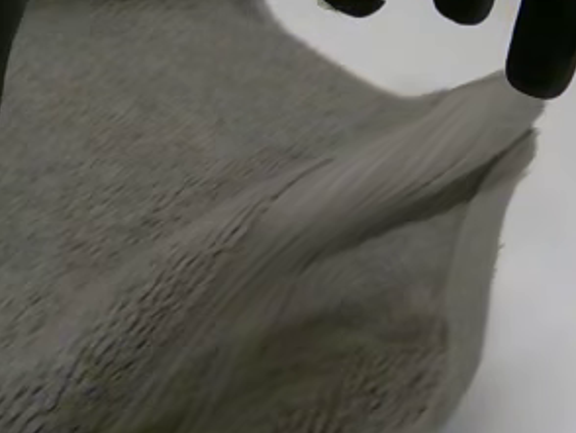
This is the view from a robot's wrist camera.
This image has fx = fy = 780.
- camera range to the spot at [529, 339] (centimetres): 29.2
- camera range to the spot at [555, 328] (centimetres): 30.4
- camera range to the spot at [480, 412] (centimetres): 25.2
